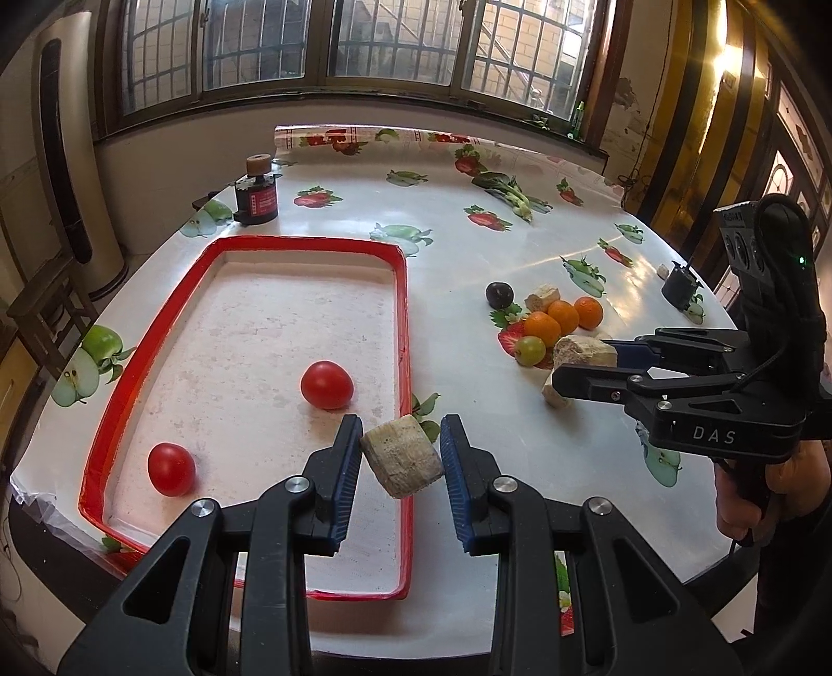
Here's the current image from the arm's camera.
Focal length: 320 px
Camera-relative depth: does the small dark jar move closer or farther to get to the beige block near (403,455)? closer
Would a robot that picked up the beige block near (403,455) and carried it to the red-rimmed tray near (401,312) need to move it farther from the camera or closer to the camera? farther
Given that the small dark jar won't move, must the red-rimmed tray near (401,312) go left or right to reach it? left
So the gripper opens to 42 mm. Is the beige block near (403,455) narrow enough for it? yes
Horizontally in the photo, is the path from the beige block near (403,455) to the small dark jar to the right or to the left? left
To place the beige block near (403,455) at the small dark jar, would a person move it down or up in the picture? up
